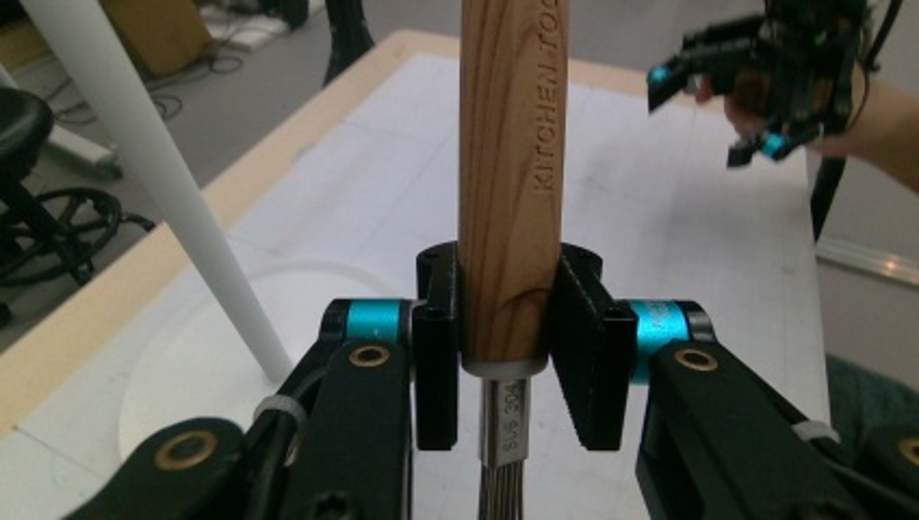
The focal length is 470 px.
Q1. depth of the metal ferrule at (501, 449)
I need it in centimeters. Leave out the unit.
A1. 9

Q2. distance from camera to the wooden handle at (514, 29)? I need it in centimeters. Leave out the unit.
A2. 8

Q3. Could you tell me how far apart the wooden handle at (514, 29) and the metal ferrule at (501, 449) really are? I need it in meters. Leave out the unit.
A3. 0.08

